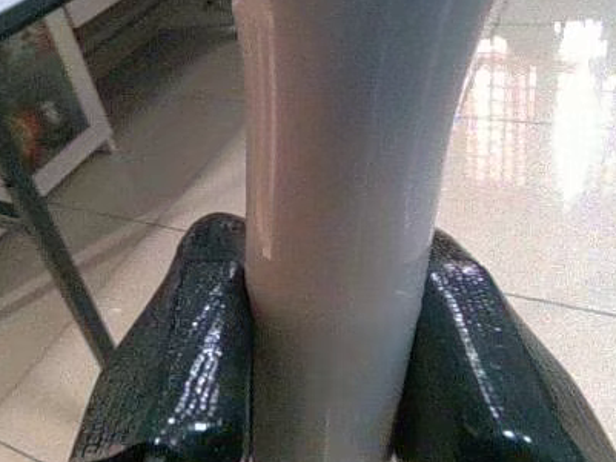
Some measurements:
Of point column 83, row 455 and point column 258, row 436, is the latter farther from the camera? yes
Depth estimate for point column 480, row 352, please. [centimetres] A rough figure will do. Leave out the unit. 6
Please compare point column 547, row 295 and point column 260, row 448 and say which is nearer to the camera. point column 260, row 448
